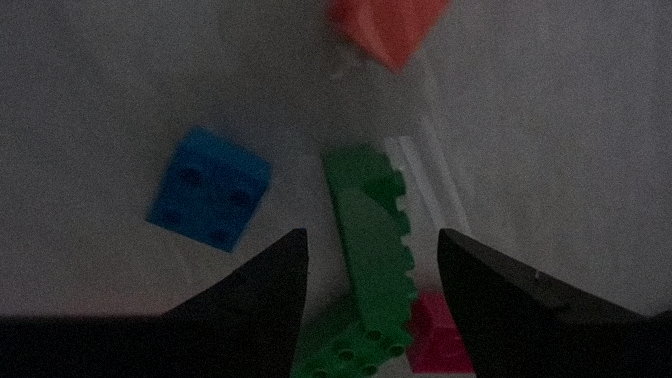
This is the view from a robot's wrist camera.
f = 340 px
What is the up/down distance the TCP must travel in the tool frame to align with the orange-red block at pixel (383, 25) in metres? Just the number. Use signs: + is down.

-0.065

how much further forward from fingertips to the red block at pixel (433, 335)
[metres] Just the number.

0.027

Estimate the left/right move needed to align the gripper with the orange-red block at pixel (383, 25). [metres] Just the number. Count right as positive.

0.002

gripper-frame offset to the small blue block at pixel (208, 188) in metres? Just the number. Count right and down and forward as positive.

(-0.053, -0.016, 0.011)

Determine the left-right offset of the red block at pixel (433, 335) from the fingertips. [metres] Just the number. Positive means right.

0.034

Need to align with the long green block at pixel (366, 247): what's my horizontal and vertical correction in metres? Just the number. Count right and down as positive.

(0.000, 0.004)

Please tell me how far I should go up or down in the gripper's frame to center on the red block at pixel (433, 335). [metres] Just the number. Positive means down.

0.062

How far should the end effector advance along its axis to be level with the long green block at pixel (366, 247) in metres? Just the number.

0.007

